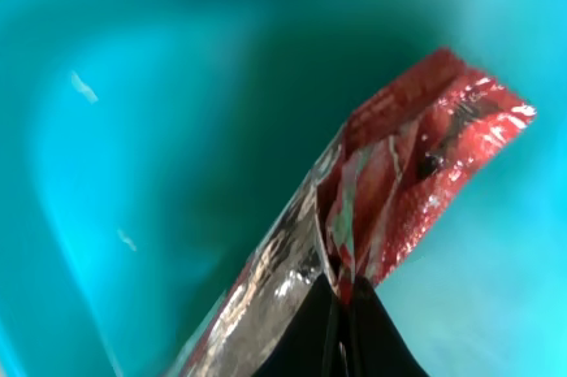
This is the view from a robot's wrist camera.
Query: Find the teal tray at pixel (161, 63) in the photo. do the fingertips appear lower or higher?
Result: lower
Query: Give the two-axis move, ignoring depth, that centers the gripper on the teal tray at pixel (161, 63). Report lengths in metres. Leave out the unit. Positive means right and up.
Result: (-0.040, 0.047)
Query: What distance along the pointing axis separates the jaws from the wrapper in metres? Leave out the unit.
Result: 0.009
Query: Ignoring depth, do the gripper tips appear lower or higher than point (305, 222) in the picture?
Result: lower
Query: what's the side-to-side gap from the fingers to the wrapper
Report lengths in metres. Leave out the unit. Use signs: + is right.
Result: 0.018
